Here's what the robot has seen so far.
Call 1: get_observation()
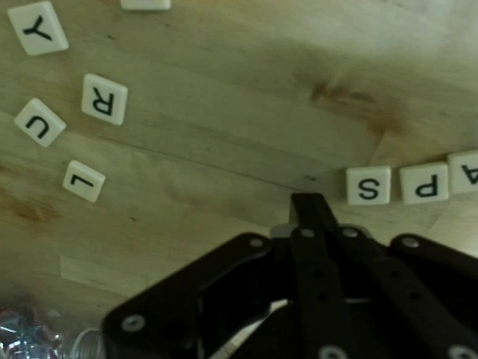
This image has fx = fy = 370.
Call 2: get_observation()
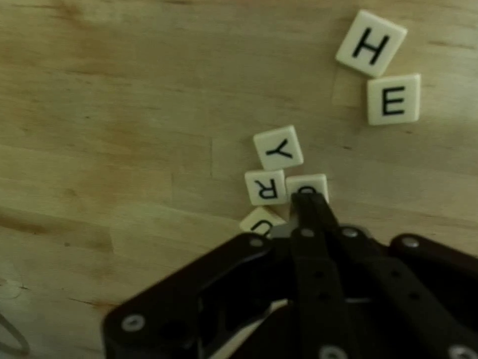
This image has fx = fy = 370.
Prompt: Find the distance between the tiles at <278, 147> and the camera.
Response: 163 mm.

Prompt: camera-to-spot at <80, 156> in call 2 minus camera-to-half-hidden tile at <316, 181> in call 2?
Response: by 26 mm

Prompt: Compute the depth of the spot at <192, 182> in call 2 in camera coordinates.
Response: Close to 189 mm.

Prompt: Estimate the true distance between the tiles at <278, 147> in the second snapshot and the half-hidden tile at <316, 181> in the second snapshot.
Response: Roughly 24 mm in a straight line.

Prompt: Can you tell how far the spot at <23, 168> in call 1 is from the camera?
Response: The spot at <23, 168> in call 1 sits about 197 mm away.

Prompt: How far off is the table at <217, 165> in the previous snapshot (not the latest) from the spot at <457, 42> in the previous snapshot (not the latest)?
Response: They're about 108 mm apart.

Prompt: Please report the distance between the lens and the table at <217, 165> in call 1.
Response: That's 176 mm.

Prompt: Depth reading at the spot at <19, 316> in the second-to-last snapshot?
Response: Estimated at 243 mm.

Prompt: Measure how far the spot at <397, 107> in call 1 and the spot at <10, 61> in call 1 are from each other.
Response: 168 mm or so.

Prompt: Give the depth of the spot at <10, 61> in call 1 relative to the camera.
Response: Its depth is about 163 mm.

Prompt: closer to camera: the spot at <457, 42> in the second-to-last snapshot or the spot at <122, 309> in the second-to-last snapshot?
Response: That's the spot at <122, 309> in the second-to-last snapshot.

